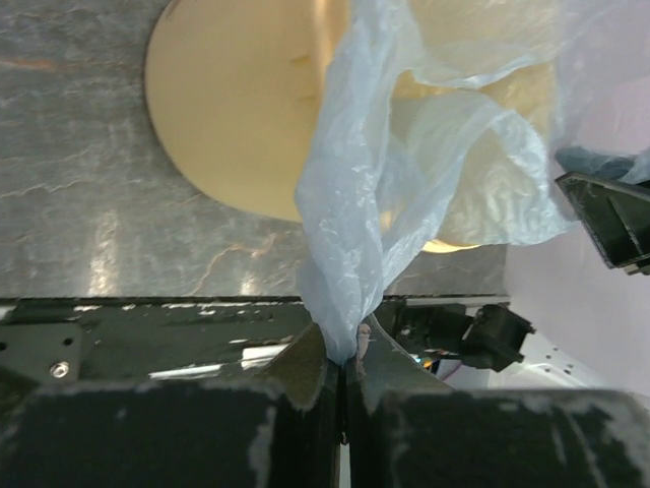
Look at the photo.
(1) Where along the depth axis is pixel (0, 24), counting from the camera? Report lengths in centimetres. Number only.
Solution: 29.9
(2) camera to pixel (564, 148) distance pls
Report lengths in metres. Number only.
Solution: 0.314
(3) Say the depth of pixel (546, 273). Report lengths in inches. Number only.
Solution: 33.9
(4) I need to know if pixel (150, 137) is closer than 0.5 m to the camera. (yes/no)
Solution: yes
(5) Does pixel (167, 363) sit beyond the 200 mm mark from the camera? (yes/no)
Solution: yes
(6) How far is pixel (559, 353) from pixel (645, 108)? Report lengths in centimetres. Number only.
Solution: 50.2
